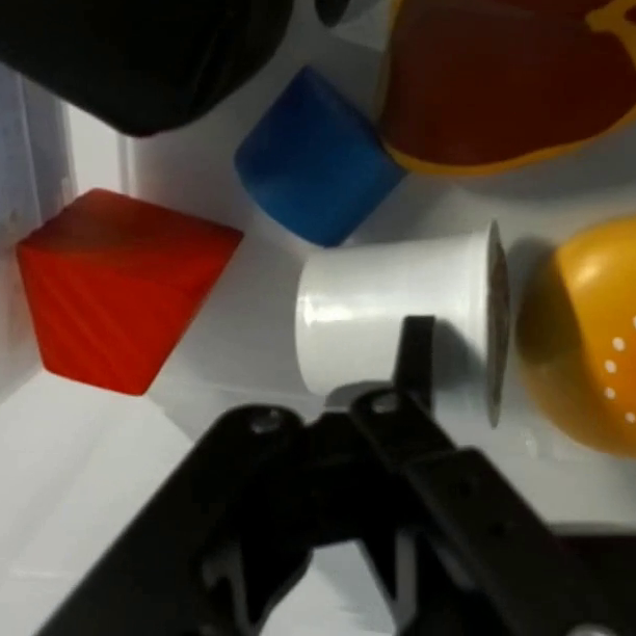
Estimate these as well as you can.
The distance from the camera to the toy steak at pixel x=511, y=43 is 6 in.
The photo places the white cup at pixel x=356, y=315 at a depth of 7 in.
From where the picture was taken, the red block at pixel x=123, y=293 is about 7 in away.
